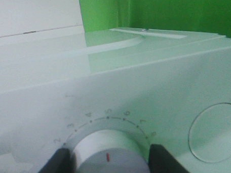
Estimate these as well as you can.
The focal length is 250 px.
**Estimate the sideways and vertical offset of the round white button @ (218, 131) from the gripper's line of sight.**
Right: 2.4 in, up: 0.3 in.

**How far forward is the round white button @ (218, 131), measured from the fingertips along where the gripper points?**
0.7 in.

